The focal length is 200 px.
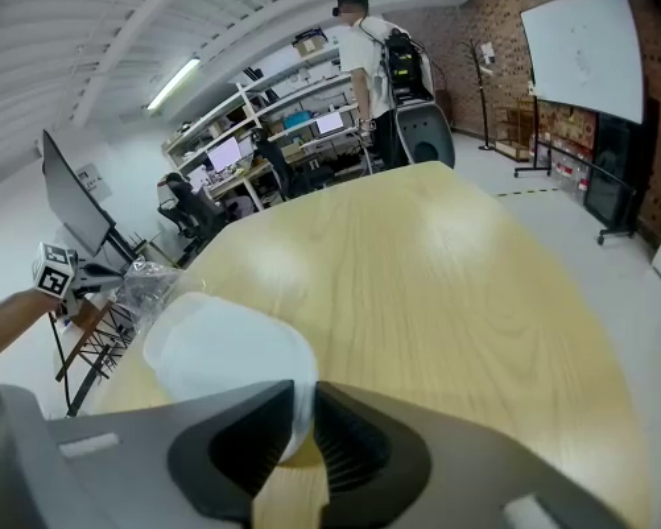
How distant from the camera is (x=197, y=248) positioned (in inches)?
118.66

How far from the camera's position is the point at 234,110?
279.6cm

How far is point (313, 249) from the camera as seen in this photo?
10.99 inches

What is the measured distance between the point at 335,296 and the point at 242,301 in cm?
12.9

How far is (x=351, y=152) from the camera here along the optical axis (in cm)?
295.9

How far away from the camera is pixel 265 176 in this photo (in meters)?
3.18

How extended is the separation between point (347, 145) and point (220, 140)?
2.04 m

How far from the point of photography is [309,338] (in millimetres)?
163

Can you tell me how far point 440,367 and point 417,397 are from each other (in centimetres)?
2.5

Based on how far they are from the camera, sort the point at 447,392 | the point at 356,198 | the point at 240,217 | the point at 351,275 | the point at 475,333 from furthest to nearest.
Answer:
the point at 240,217
the point at 356,198
the point at 351,275
the point at 475,333
the point at 447,392

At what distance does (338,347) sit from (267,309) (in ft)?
0.33

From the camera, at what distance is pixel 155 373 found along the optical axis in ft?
0.57

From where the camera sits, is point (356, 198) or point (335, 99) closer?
point (356, 198)

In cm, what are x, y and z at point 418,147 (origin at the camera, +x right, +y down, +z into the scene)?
(53.7, -70.6, 108.6)

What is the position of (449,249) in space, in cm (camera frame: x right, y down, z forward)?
(12.3, -1.7, 19.4)

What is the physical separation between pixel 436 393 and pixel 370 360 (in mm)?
49

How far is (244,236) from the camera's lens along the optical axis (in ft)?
1.42

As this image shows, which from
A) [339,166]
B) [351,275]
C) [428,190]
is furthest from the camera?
[339,166]

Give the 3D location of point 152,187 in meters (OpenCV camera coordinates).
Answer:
(-2.917, -1.371, 2.499)

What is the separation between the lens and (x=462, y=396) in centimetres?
9.3

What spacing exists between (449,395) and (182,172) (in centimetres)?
448.9

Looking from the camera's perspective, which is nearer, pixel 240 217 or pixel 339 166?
pixel 240 217

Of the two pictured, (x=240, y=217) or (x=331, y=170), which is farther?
(x=240, y=217)
